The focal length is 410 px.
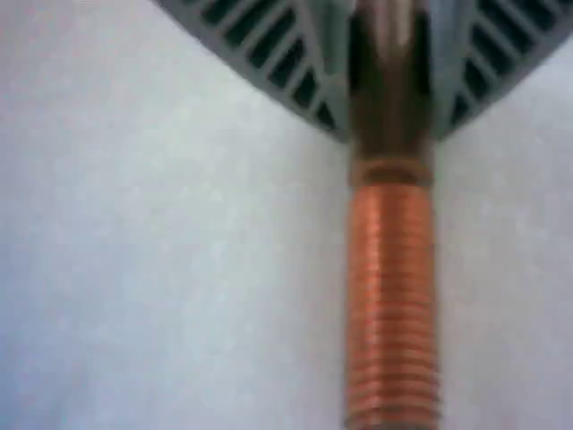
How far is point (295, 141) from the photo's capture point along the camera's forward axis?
4.21 inches

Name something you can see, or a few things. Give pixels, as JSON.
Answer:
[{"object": "copper bolt", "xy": [392, 305]}]
